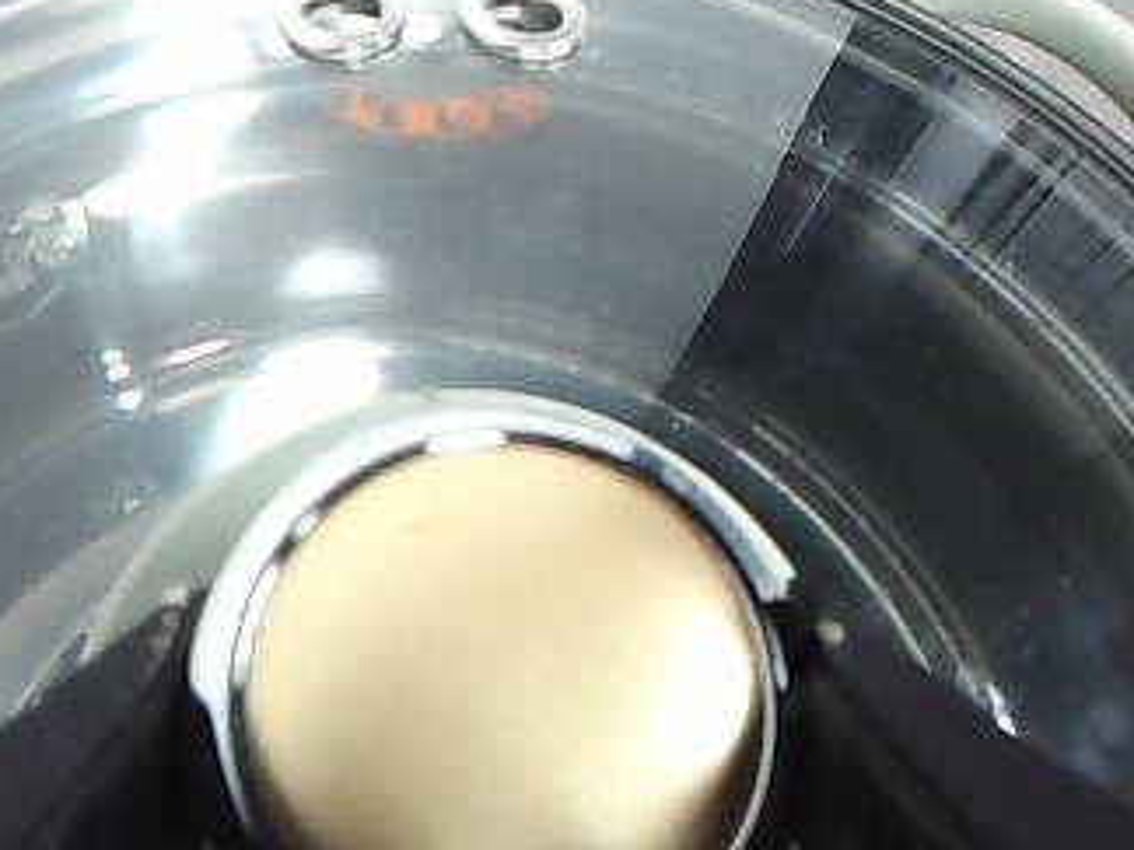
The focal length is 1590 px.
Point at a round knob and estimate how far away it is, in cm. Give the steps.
Position in the image: (505, 687)
Edge pixels: (251, 666), (762, 751)
Span in the image = √((762 - 251)² + (751 - 666)²) = 518 px
Real span ≈ 3.6 cm
Depth = focal length · real span / span in the image = 1590 · 3.6 / 518 = 11.1 cm
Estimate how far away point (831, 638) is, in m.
0.12
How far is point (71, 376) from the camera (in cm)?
20.8
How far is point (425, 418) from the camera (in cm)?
12.4
